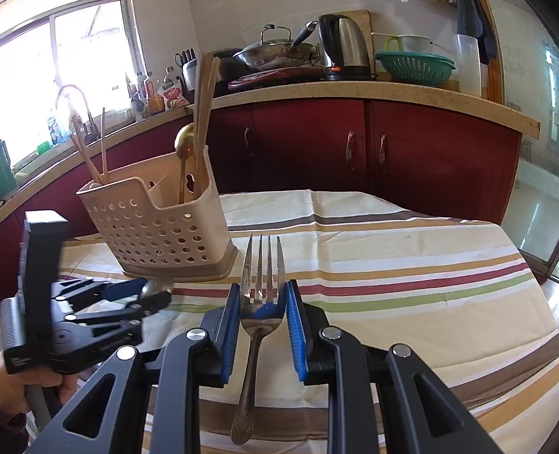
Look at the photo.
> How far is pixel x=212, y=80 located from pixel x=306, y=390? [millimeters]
Around 296 mm.
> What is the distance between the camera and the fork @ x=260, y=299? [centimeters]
Around 11.3 cm.
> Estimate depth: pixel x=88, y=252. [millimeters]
Around 364 mm.
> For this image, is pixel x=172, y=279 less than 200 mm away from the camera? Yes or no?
No.
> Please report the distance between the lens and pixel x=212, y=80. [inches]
Around 7.7 in.
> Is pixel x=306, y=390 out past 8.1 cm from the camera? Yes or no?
Yes.
